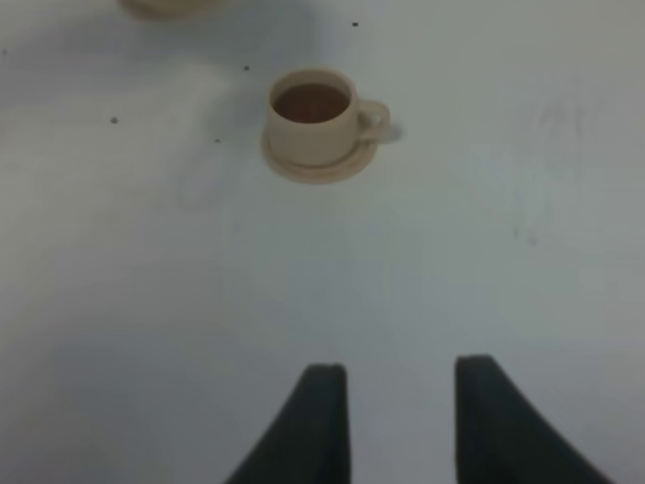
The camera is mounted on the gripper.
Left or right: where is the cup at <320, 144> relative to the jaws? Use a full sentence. To center on the cup at <320, 144>, the arm must translate left.
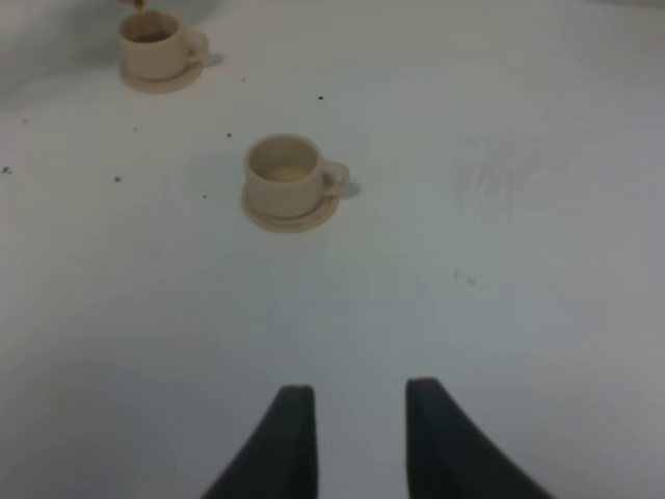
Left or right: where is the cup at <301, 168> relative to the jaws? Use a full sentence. To center on the cup at <301, 168>, the arm must translate left.
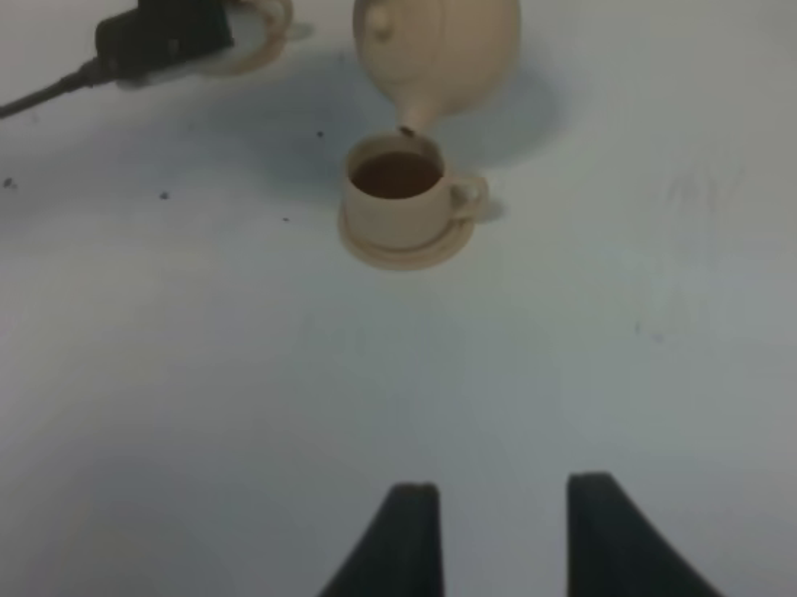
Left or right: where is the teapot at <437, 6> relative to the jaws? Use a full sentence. To center on the teapot at <437, 6>, the arm must translate left.
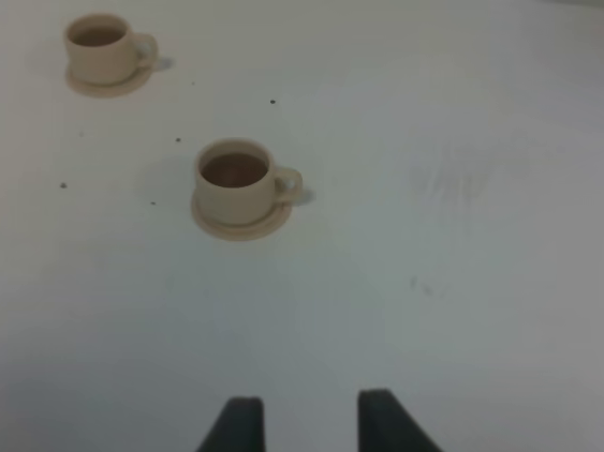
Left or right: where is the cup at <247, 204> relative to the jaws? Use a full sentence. To center on the cup at <247, 204>, the arm must translate left.
